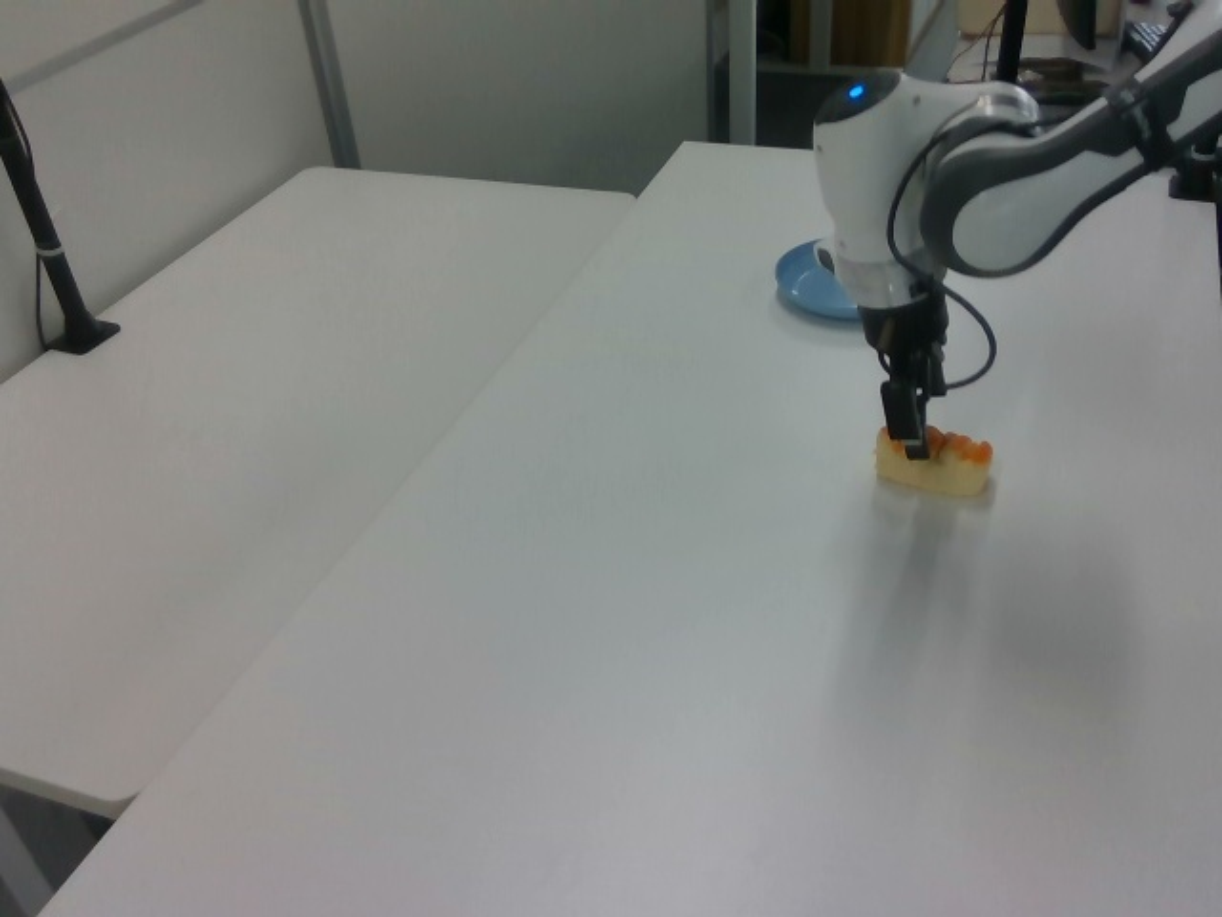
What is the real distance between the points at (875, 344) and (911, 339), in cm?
3.5
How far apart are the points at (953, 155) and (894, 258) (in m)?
0.117
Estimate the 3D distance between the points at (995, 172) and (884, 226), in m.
0.132
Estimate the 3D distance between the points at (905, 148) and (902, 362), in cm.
20.1
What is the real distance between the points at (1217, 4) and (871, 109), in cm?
23.6
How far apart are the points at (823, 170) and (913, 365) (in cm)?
20.2
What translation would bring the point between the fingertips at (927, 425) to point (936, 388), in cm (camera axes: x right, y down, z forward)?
1.5, -3.6, 2.2
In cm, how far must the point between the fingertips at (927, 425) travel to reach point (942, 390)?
4.5
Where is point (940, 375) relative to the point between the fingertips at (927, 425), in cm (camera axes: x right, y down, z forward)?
1.5, -4.8, 0.9
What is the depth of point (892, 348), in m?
1.025
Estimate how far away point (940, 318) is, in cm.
101.4
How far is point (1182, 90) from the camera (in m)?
0.776
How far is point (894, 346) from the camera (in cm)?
102.2
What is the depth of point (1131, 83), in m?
0.792
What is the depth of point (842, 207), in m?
0.941
